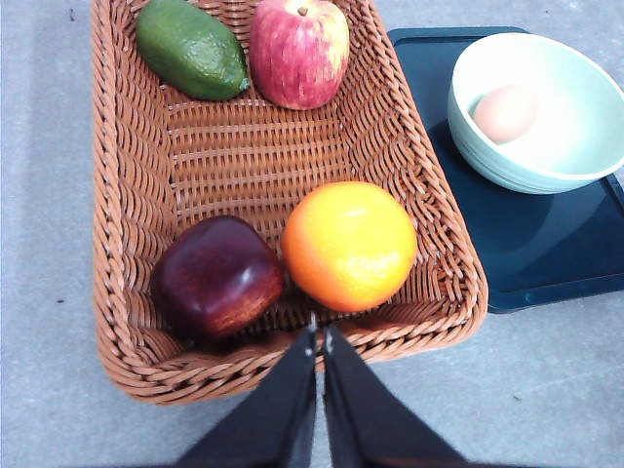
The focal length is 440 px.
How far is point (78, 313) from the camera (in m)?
0.265
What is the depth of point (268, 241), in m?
0.295
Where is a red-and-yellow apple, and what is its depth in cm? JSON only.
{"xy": [299, 36], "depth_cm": 28.6}
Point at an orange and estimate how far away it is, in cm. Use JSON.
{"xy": [349, 234], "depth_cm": 23.4}
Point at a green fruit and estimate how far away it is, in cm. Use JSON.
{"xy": [187, 46], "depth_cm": 29.3}
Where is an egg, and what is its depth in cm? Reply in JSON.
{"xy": [505, 114], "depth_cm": 34.6}
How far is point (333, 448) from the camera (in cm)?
10.1
